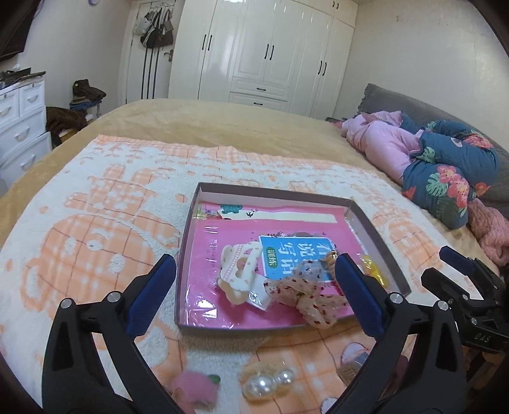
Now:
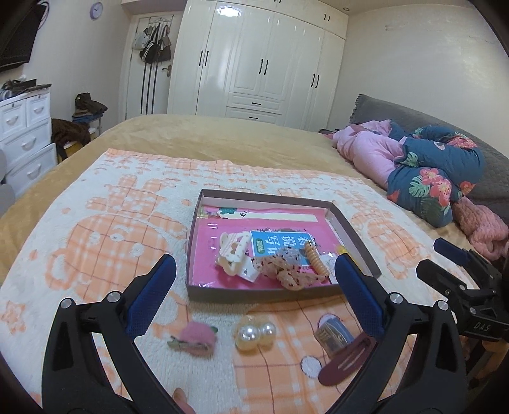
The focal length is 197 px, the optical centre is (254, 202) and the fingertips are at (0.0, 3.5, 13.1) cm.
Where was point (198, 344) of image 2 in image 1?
[196, 402]
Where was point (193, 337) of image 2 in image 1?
[190, 393]
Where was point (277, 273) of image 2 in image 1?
[297, 300]
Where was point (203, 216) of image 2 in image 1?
[201, 216]
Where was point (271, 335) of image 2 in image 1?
[288, 384]
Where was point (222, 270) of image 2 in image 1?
[225, 296]
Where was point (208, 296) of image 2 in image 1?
[206, 332]
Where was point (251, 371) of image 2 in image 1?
out of view
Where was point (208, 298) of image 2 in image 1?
[206, 333]
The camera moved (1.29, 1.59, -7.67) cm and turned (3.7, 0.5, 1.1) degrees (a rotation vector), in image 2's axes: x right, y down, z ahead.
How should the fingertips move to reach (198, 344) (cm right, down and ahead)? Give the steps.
In image 1: (196, 402)
Lens distortion: too large to triangulate
Estimated depth ≈ 15.1 cm
Right of the camera ≈ -5.5 cm
Down from the camera ≈ 13.9 cm
Offset = (right, down, depth) - fingertips = (-5.5, 13.9, 15.1) - (0.0, 3.5, 13.1) = (-5.5, 10.4, 2.0) cm
If I closed now, would that point be between the fingertips? no
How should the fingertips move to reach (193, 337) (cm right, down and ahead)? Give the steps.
In image 1: (190, 393)
Lens distortion: too large to triangulate
Estimated depth ≈ 15.3 cm
Right of the camera ≈ -5.9 cm
Down from the camera ≈ 13.2 cm
Offset = (right, down, depth) - fingertips = (-5.9, 13.2, 15.3) - (0.0, 3.5, 13.1) = (-5.9, 9.7, 2.2) cm
If I closed now, would that point be between the fingertips? no
